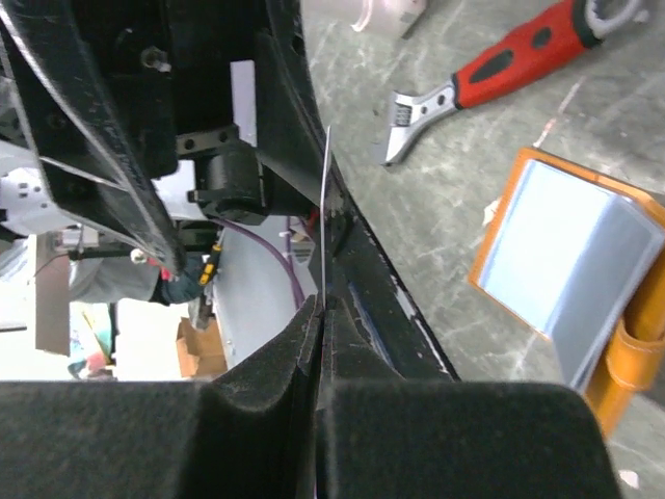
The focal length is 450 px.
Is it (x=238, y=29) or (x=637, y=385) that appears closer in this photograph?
(x=637, y=385)

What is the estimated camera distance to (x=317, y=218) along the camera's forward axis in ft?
1.838

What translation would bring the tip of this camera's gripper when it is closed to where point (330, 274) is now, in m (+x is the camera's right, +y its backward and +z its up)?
(0.000, -0.384, -0.012)

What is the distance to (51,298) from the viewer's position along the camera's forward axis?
3.037ft

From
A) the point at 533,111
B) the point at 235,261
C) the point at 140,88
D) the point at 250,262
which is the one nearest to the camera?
the point at 140,88

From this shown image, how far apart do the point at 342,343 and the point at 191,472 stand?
0.222 ft

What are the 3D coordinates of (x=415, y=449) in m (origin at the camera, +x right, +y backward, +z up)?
(0.006, -0.030, -0.013)

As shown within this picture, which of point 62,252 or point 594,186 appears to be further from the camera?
point 62,252

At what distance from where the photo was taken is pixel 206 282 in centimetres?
102.7

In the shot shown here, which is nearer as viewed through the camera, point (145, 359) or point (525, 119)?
point (525, 119)

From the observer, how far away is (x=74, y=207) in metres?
0.194

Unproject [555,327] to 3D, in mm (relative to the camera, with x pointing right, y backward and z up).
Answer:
(131, -261, -46)

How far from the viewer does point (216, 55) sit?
217 millimetres

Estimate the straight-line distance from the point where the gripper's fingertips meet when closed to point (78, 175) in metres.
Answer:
0.116

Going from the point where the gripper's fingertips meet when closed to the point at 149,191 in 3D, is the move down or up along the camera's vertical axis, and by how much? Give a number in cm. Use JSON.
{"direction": "up", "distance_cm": 3.8}

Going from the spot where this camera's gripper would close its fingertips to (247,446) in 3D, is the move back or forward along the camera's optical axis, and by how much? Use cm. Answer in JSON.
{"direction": "back", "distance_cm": 10.3}

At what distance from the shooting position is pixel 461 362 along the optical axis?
34.7 centimetres

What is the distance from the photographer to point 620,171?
0.239 meters

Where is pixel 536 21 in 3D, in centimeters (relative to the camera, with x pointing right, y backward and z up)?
(12.4, -26.8, 13.8)

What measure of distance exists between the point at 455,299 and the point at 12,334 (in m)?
3.192

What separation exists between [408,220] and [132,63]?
26.6 cm

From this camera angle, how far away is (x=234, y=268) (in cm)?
92.7

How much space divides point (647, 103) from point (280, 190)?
332mm

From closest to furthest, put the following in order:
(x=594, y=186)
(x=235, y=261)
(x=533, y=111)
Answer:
(x=594, y=186), (x=533, y=111), (x=235, y=261)

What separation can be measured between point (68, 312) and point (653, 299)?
1049mm

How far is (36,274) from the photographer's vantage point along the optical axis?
0.896 meters

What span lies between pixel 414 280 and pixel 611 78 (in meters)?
0.216
